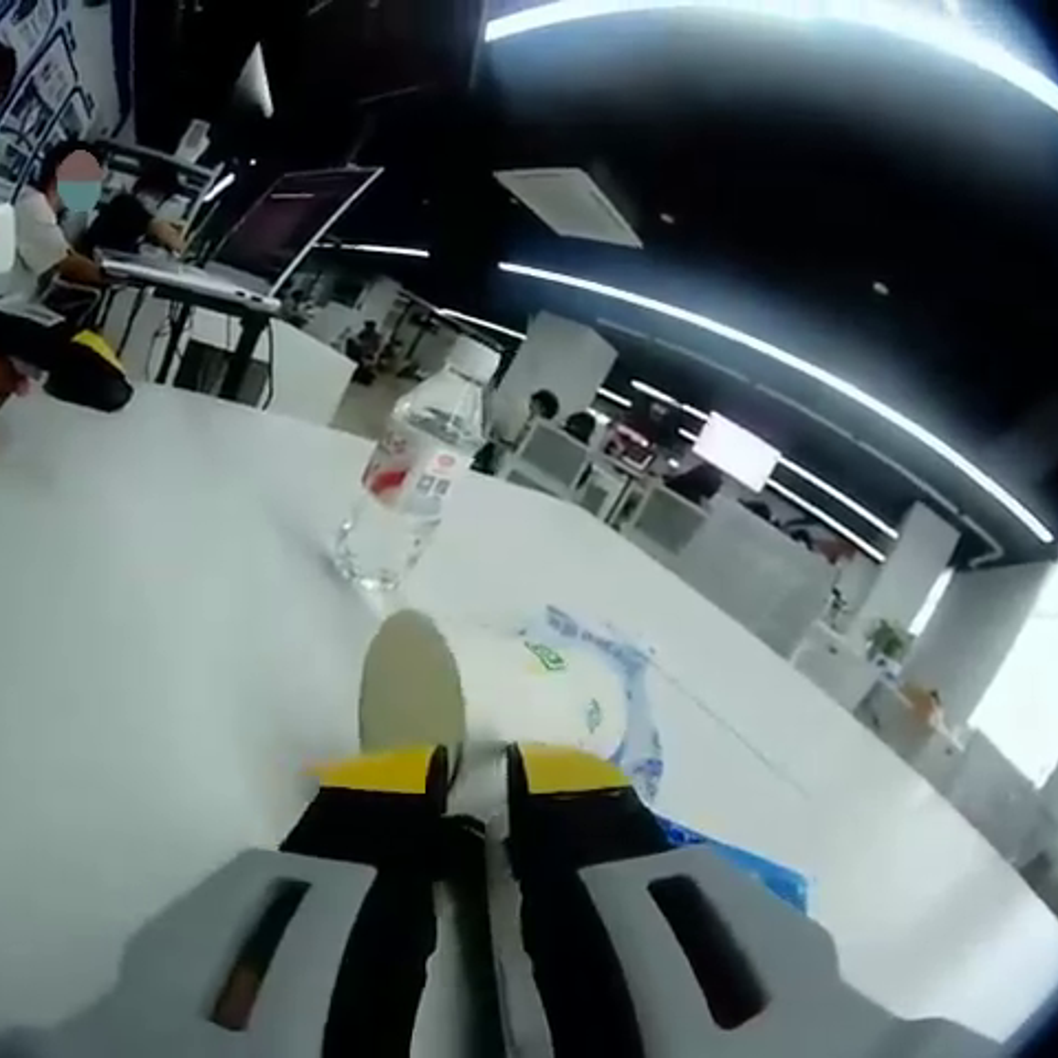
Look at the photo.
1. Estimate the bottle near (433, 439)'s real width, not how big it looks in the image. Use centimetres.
5.4 cm or so.
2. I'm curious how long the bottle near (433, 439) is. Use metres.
close to 0.179 m
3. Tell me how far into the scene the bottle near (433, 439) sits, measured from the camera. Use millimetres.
Close to 276 mm.
